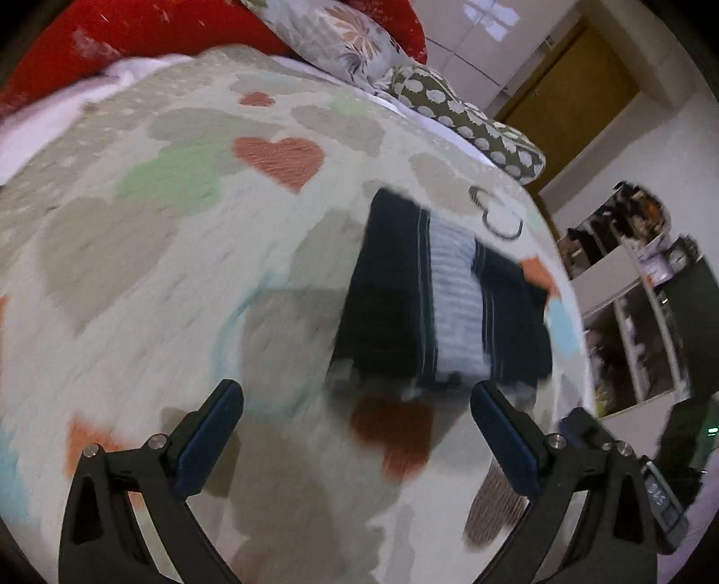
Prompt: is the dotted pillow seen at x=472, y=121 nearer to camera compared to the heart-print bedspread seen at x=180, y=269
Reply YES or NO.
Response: NO

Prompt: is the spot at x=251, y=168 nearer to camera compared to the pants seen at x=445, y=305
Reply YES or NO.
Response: NO

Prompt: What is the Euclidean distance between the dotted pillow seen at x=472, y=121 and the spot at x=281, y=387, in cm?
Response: 63.5

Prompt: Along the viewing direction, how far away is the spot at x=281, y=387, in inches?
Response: 5.6

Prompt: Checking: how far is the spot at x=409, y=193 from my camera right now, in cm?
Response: 28.9

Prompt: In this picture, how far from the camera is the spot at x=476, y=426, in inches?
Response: 7.2

